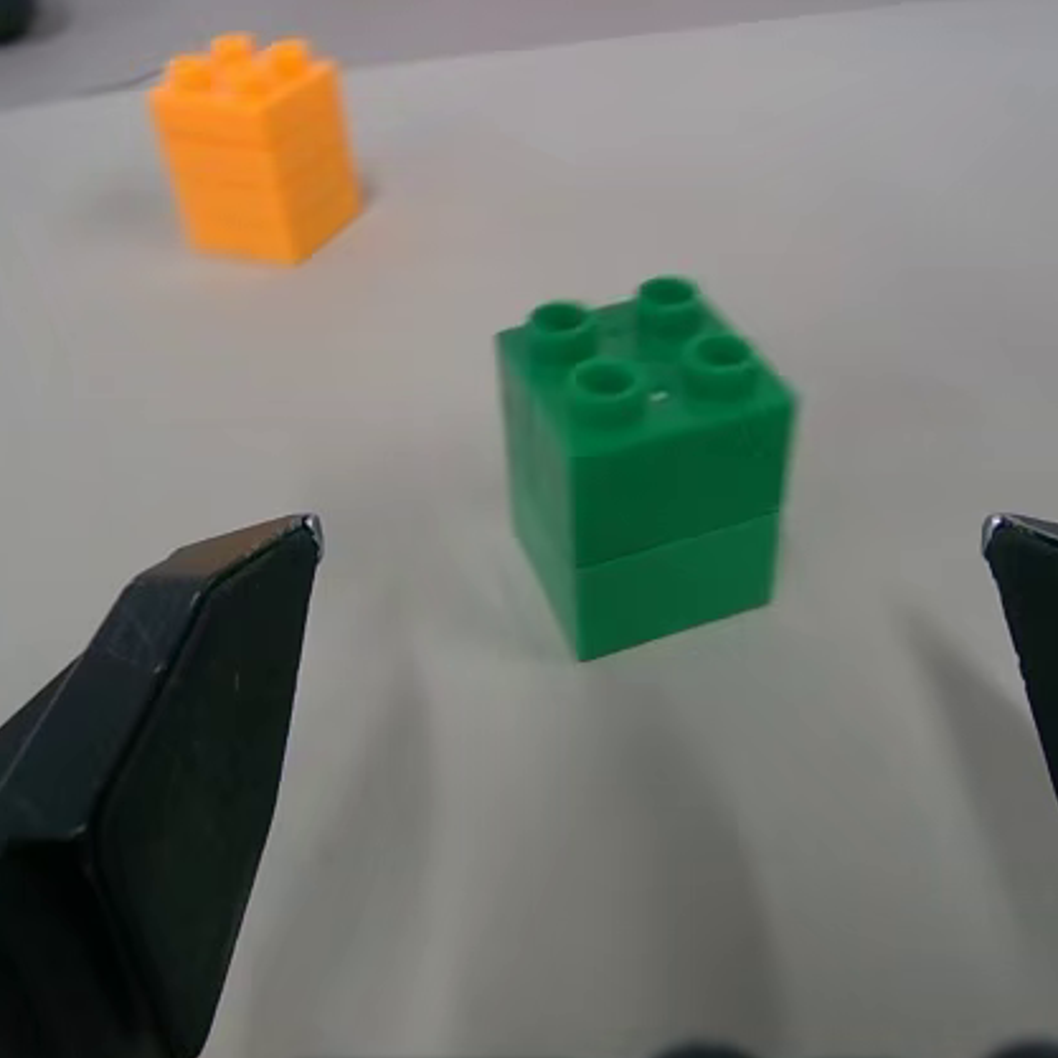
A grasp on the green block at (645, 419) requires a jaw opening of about 4cm.
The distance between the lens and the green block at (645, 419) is 13cm.
